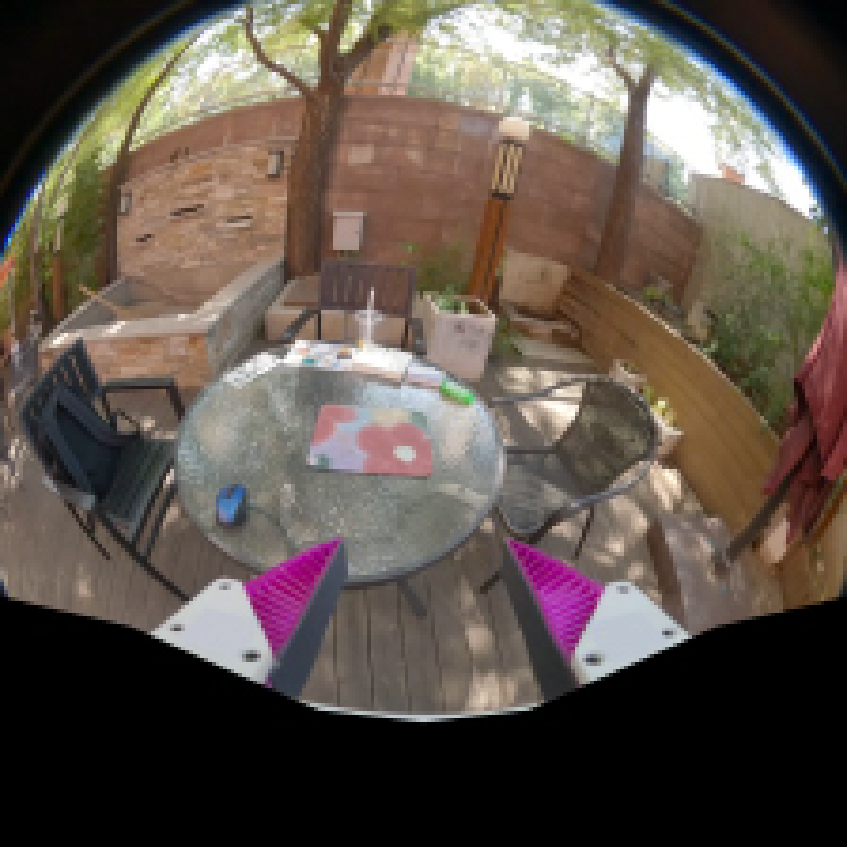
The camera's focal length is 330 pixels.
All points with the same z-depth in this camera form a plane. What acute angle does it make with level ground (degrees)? Around 50 deg
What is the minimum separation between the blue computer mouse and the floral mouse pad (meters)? Around 0.151 metres
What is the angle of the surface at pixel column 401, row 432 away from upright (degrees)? Around 89 deg
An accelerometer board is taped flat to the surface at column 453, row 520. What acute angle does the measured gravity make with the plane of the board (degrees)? Around 90 deg
